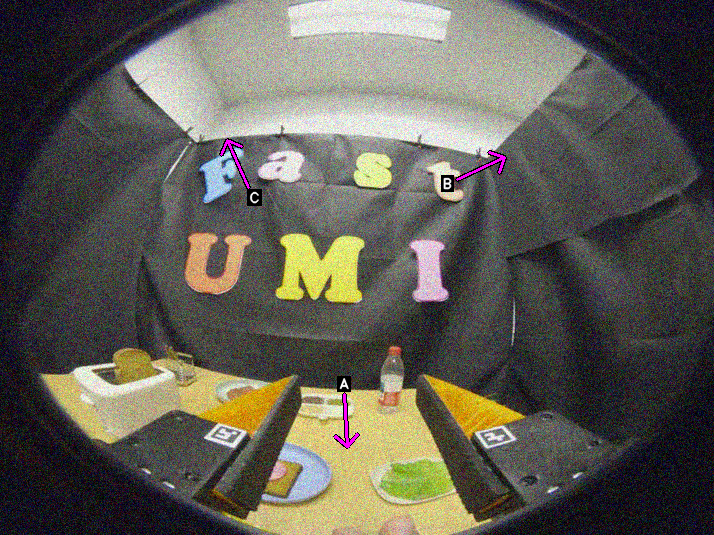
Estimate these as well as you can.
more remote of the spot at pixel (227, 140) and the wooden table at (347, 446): The spot at pixel (227, 140).
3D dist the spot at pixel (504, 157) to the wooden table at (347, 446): 160.4 centimeters.
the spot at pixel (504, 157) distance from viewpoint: 104.4 centimeters.
